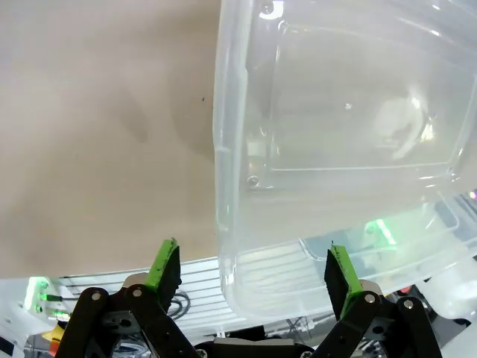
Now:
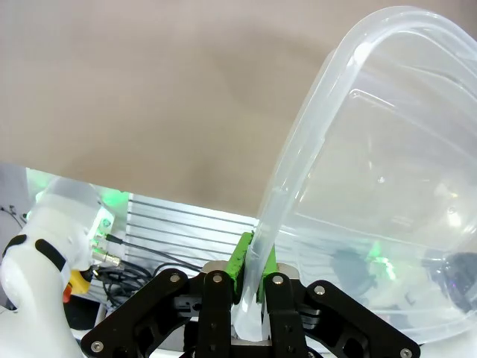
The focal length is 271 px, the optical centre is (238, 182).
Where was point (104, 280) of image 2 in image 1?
hidden
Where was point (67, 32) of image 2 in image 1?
out of view
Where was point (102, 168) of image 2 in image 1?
out of view
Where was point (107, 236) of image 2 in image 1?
[49, 297]
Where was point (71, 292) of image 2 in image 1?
hidden
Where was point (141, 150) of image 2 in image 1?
out of view
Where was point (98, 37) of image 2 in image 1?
out of view
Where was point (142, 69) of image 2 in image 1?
out of view
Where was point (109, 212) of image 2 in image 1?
[40, 274]
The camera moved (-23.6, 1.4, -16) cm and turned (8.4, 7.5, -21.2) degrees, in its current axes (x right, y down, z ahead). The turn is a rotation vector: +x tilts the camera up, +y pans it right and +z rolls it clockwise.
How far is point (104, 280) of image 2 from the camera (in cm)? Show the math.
Match in image 1: hidden, so can't triangulate
Depth by eye ≈ 58.5 cm
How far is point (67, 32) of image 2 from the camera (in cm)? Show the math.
Match in image 1: out of view, so can't triangulate
Depth by eye ≈ 23.1 cm
